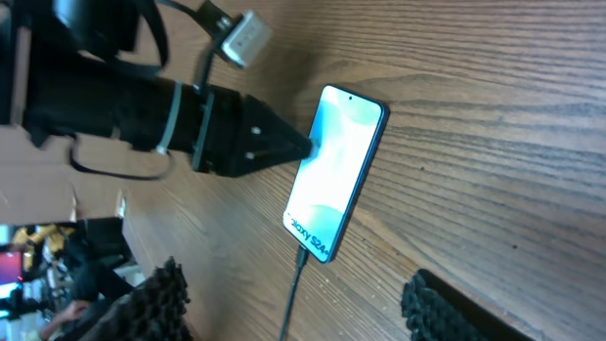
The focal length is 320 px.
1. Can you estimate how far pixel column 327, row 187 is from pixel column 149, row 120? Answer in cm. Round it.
16
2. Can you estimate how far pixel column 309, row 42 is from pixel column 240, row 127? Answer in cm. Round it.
14
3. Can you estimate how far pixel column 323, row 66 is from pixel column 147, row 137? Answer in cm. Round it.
17
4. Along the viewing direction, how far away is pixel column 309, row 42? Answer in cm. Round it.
32
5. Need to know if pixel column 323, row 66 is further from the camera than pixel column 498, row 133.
Yep
